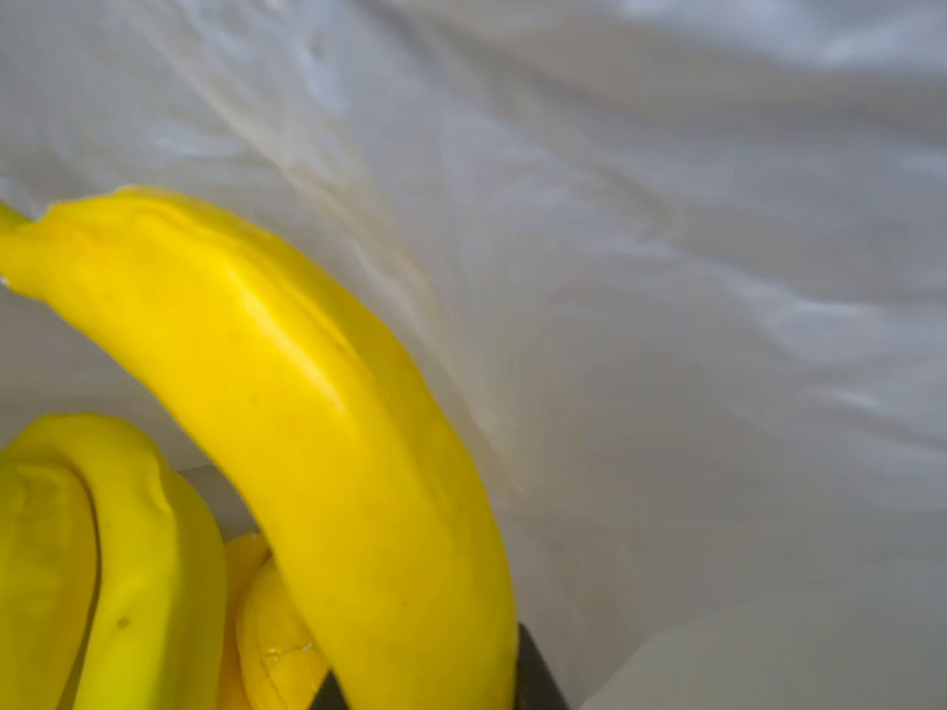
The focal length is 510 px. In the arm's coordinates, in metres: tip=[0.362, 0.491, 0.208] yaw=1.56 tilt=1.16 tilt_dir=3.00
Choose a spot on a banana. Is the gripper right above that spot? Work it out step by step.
Banana: at (268, 360)
Going straight down, the gripper lands at: (441, 663)
Gap right in the picture ≈ -0.037 m
Gap up in the picture ≈ 0.018 m
Picture right, in the arm's axes = (cos(yaw), sin(yaw)) = (cos(1.56), sin(1.56)) = (0.011, 1.000)
Picture up, in the arm's axes = (-sin(yaw), cos(yaw)) = (-1.000, 0.011)
Move = gap right × picture right + gap up × picture up = -0.037 × (0.011, 1.000) + 0.018 × (-1.000, 0.011) = (-0.018, -0.037) m
Target = tip + move = (0.362, 0.491) + (-0.018, -0.037) = (0.344, 0.454) m
Length of the move = √((-0.018)² + (-0.037)²) = 0.041 m
Lined up (within 0.02 m)? 0.041 ≥ 0.02, so no
